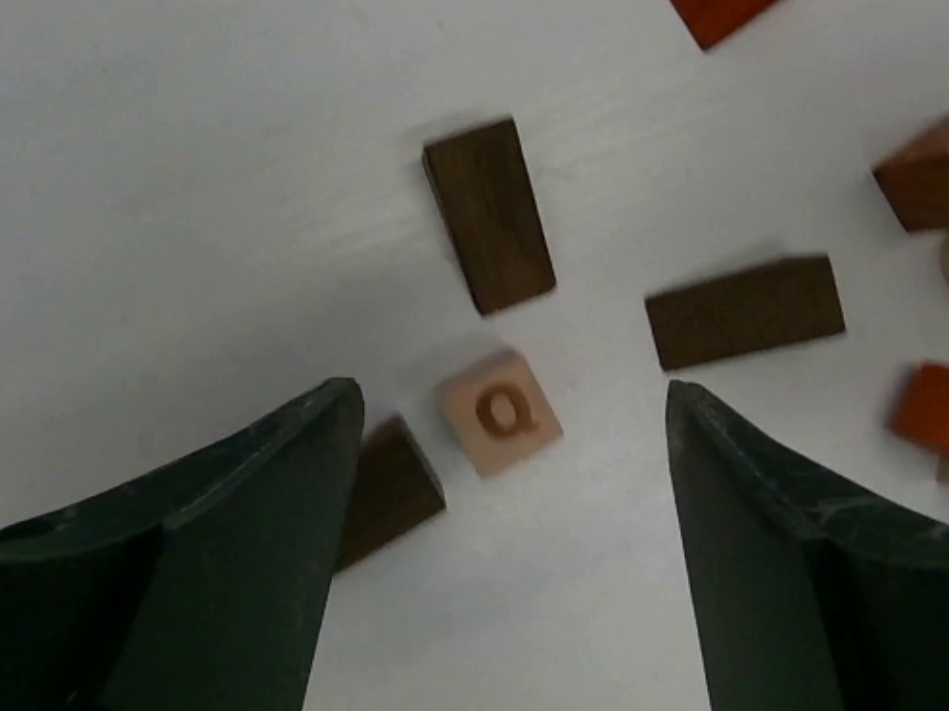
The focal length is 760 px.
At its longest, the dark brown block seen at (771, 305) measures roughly 2.5 inches.
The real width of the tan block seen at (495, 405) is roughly 1.2 inches.
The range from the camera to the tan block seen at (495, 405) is 9.1 inches.
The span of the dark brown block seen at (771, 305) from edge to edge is 1.1 inches.
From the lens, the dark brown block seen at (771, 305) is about 10.2 inches away.
